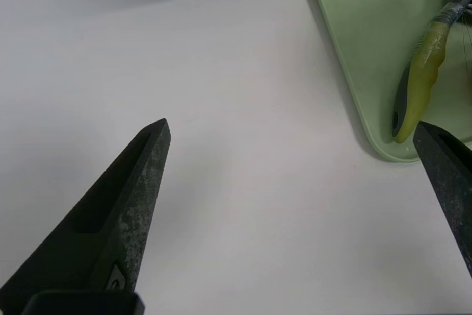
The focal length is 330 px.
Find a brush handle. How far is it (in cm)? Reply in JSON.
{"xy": [417, 82], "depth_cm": 28.5}
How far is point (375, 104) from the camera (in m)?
0.31
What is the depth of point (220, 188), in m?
0.29
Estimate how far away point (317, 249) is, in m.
0.28
